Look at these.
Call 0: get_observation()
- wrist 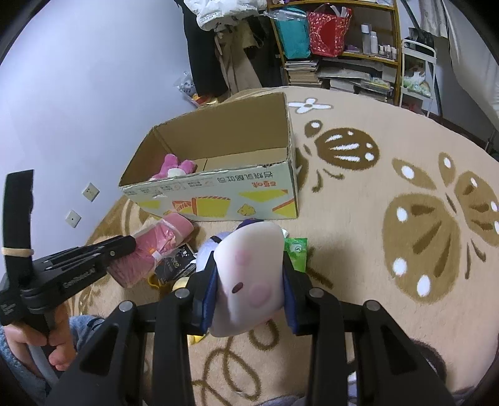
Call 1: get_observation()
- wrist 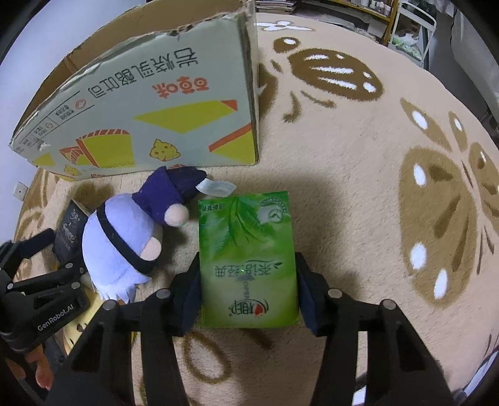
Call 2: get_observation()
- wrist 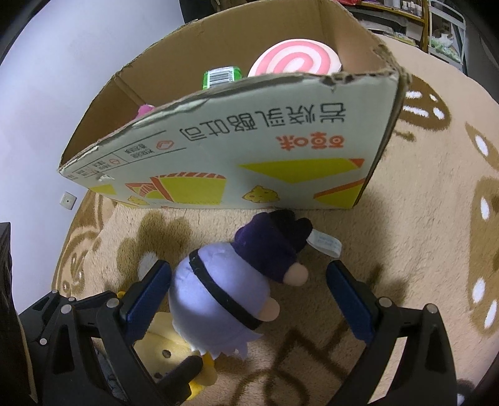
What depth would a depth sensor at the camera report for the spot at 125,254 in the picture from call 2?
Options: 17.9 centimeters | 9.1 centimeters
17.9 centimeters
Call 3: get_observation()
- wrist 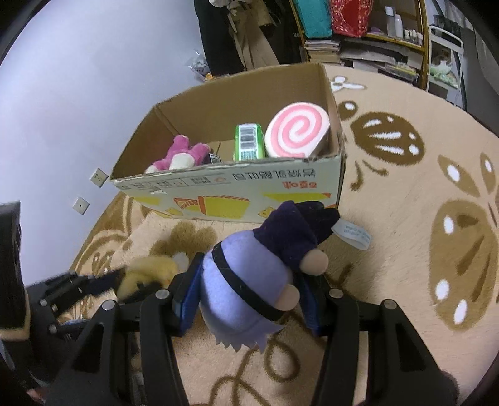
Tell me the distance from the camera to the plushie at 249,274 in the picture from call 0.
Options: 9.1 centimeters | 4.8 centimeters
9.1 centimeters
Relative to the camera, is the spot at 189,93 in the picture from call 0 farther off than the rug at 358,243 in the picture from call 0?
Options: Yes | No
Yes
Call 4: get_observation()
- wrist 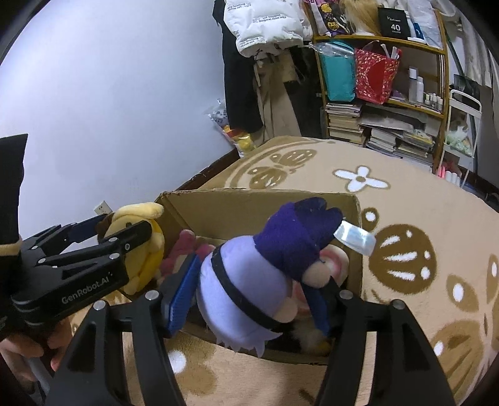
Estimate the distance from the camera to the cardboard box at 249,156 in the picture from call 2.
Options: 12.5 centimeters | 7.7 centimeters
7.7 centimeters
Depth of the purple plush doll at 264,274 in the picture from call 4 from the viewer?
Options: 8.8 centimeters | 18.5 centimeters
8.8 centimeters
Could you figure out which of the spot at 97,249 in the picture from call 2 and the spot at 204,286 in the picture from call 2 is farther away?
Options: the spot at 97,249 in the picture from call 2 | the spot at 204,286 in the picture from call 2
the spot at 97,249 in the picture from call 2
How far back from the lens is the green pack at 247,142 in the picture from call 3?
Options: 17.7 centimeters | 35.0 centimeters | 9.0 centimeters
17.7 centimeters
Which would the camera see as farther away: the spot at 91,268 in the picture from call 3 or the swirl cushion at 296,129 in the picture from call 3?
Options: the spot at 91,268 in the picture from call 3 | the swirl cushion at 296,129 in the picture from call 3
the spot at 91,268 in the picture from call 3
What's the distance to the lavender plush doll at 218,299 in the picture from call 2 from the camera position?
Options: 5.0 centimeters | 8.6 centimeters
8.6 centimeters
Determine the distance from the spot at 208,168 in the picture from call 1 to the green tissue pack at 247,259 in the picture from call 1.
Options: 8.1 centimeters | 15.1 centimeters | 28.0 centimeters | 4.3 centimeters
8.1 centimeters
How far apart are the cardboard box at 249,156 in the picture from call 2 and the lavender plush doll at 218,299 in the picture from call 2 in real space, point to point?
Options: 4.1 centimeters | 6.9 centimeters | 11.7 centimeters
6.9 centimeters
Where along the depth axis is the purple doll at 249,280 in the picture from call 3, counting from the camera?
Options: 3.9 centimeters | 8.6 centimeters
8.6 centimeters
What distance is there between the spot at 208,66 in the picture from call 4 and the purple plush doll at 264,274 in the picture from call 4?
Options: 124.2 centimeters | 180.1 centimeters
124.2 centimeters
